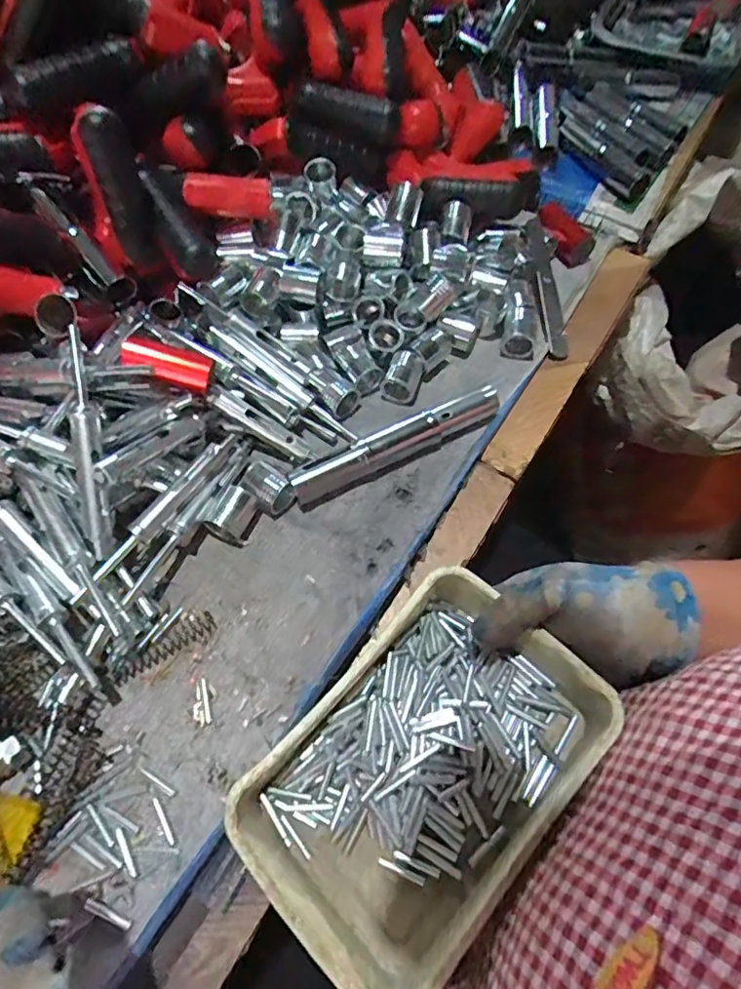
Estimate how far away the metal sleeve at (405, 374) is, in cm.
46.4
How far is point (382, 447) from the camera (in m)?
0.419
